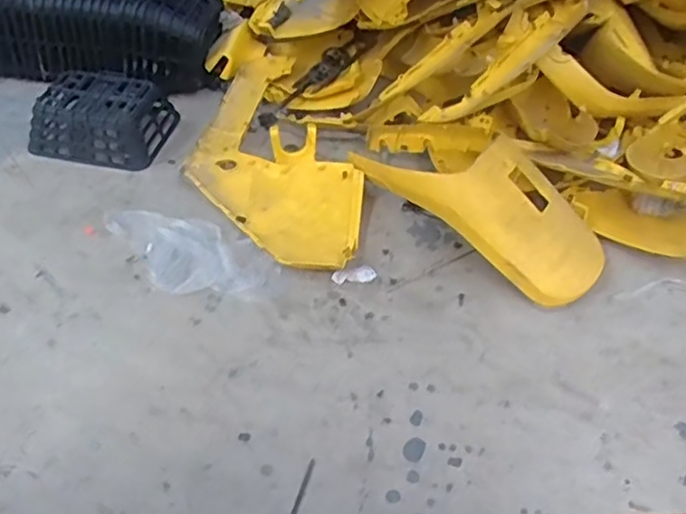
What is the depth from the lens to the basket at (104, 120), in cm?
152.8
